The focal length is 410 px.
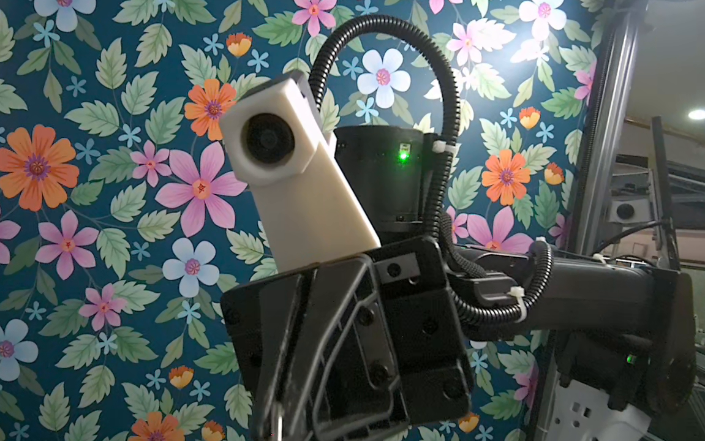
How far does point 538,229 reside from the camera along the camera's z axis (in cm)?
76.1

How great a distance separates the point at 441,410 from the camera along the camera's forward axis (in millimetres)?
169

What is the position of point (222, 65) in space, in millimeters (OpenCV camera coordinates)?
(-201, -221, 606)

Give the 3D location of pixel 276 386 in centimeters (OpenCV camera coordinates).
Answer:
(-2.3, 4.5, 11.7)

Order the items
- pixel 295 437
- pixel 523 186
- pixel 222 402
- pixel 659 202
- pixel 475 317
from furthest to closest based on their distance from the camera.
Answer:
pixel 523 186 > pixel 659 202 > pixel 222 402 > pixel 475 317 > pixel 295 437

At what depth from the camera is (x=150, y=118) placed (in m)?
0.581

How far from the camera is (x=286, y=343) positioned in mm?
134

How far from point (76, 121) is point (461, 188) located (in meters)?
0.611

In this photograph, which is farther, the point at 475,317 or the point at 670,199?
the point at 670,199

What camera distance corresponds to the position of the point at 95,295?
568 millimetres

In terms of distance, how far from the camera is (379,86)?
67.4 cm

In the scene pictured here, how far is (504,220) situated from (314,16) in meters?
0.441

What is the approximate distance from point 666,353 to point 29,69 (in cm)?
80.8

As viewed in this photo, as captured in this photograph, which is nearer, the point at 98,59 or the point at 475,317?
the point at 475,317

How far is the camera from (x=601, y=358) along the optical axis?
0.429 metres

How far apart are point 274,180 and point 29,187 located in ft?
1.904

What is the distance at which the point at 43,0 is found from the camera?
534mm

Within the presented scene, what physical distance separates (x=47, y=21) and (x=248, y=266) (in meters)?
0.447

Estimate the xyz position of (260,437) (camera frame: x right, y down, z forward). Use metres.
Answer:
(-0.023, 0.050, 0.099)

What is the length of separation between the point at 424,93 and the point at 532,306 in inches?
17.58

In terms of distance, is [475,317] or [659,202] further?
[659,202]

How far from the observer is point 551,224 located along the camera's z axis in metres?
0.767

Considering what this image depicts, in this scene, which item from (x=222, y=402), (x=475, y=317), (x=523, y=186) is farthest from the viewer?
(x=523, y=186)
